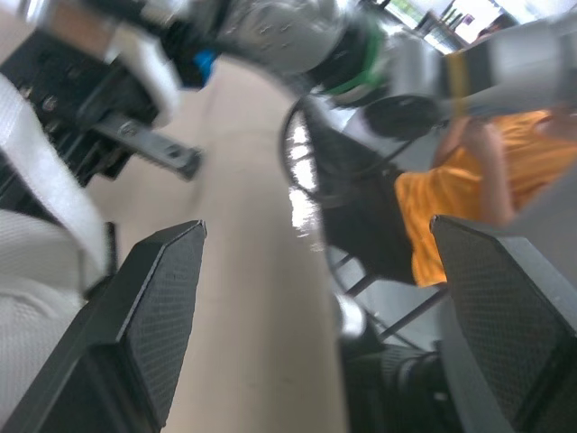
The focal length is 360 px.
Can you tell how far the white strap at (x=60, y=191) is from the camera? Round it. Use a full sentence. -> The white strap at (x=60, y=191) is at a depth of 12 cm.
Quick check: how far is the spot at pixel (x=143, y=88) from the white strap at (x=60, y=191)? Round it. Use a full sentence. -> The vector from the spot at pixel (x=143, y=88) to the white strap at (x=60, y=191) has a length of 6 cm.
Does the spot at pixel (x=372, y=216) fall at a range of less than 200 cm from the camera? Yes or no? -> yes
